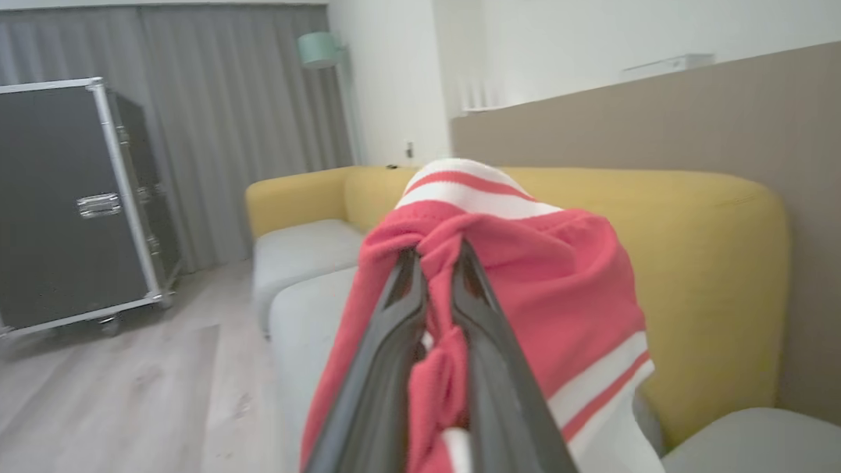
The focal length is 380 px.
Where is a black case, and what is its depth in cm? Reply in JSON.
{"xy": [37, 203], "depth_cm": 175.3}
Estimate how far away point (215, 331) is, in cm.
191.0
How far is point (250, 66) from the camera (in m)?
3.105
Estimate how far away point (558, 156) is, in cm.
125.3
